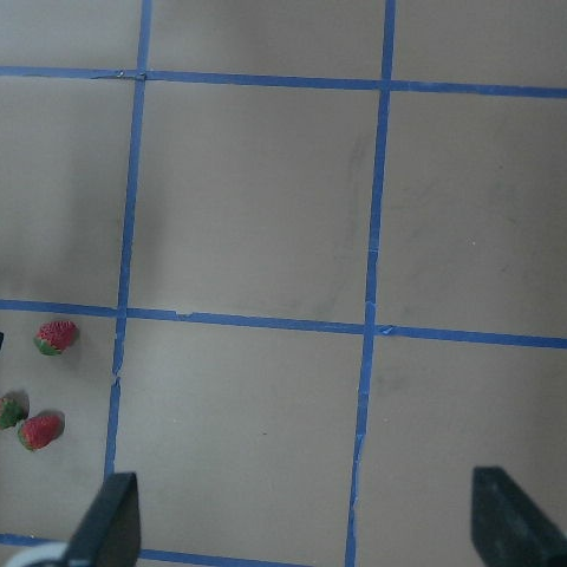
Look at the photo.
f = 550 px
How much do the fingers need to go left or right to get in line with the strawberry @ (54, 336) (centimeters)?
left 21.1
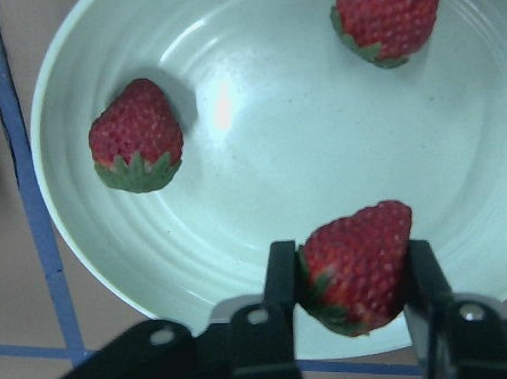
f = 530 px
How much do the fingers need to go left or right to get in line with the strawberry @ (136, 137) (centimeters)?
left 7.0
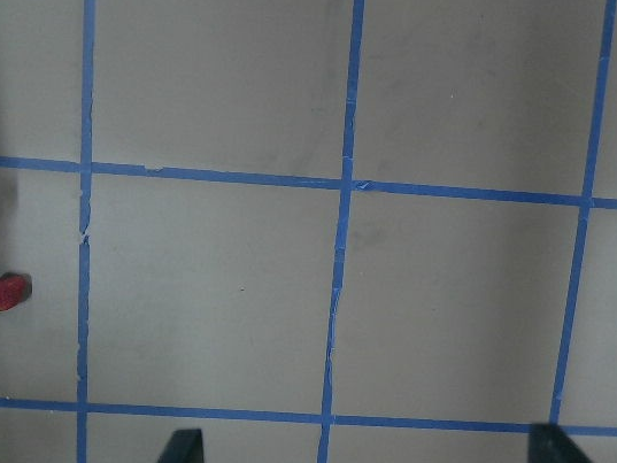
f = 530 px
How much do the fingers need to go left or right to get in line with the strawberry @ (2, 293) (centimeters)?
left 30.5
